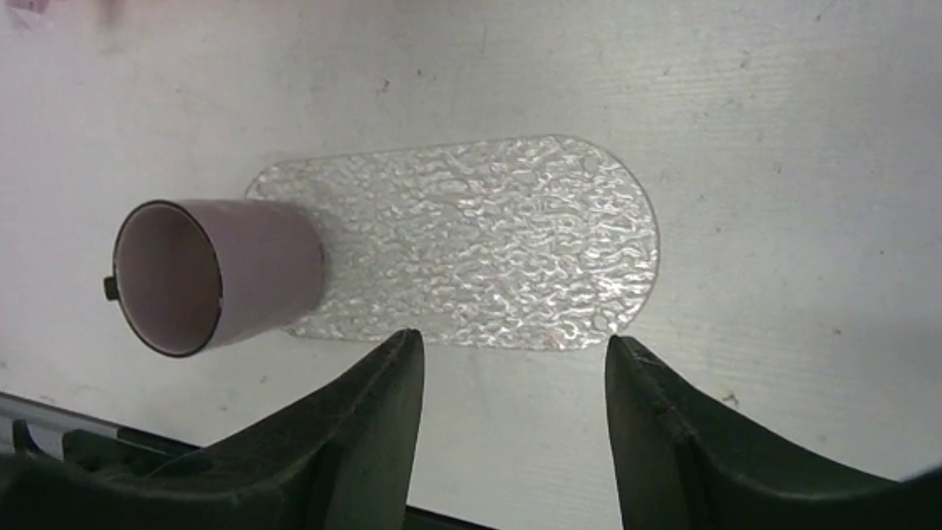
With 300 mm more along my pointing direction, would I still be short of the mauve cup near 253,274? no
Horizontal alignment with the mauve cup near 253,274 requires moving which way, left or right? left
